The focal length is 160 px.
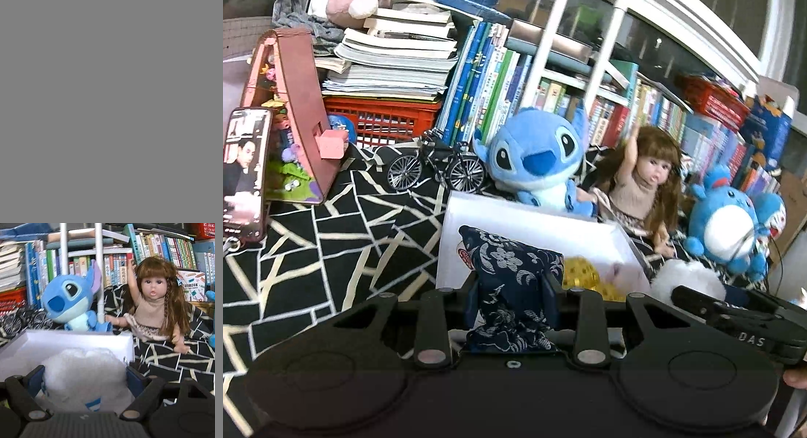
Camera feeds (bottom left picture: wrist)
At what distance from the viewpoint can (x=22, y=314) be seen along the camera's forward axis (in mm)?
486

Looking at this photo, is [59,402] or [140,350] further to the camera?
[140,350]

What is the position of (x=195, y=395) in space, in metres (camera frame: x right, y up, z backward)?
(0.054, -0.038, -0.082)

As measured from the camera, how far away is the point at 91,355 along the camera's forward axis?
0.507 ft

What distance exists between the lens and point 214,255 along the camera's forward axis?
41.9 cm

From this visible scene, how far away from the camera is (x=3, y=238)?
46.3 centimetres

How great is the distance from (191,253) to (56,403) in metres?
0.596

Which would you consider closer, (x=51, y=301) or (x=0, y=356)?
(x=0, y=356)

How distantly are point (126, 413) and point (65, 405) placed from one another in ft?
0.271

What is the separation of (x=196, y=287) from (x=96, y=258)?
0.338 metres

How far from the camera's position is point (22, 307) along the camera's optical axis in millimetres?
491

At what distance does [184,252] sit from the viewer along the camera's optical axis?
0.479 meters

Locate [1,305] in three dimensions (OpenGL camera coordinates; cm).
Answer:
(-38.8, 9.4, -50.2)

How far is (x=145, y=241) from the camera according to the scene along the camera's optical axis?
47.9 cm

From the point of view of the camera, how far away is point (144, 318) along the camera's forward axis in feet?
1.410

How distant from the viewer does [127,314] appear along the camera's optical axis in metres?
0.483

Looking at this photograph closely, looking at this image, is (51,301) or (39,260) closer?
(51,301)

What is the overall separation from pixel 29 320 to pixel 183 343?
18.65 inches

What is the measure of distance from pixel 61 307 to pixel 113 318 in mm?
149

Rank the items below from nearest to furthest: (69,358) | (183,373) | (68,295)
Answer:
(69,358)
(183,373)
(68,295)

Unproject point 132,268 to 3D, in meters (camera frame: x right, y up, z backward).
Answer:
(0.067, 0.161, -0.399)

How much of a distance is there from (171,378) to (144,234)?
0.456 m

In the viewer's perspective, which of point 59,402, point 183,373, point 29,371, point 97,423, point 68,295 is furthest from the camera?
point 68,295
